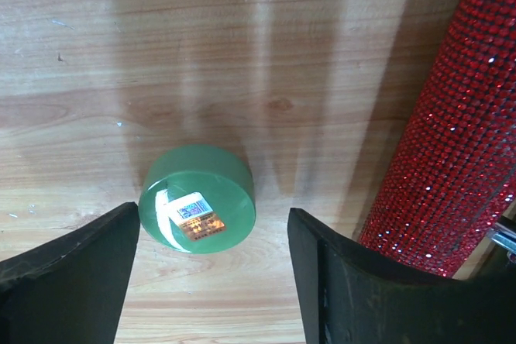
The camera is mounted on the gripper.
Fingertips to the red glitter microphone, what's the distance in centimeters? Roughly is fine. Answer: roughly 10 centimetres
